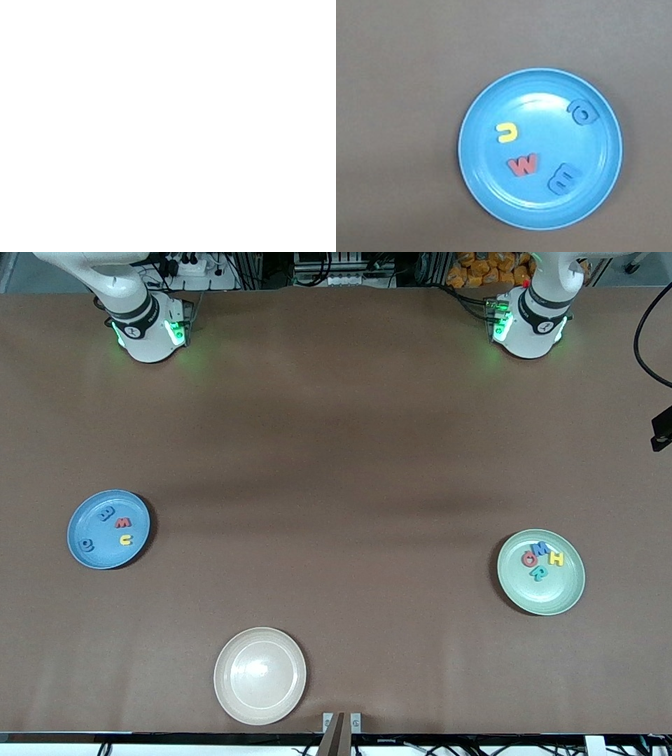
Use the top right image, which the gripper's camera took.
[INFO] lens-to-spot at (371,24) distance (centimetres): 63.4
[INFO] distance camera to the spot at (478,109) (centimetres): 62.2
[INFO] the sky blue plate at (541,100) z-depth (centimetres): 63.2
[INFO] the spot at (562,110) depth estimate (centimetres): 63.2
[INFO] range to the spot at (338,134) (centimetres): 64.7
[INFO] the spot at (381,211) z-depth (centimetres): 65.4
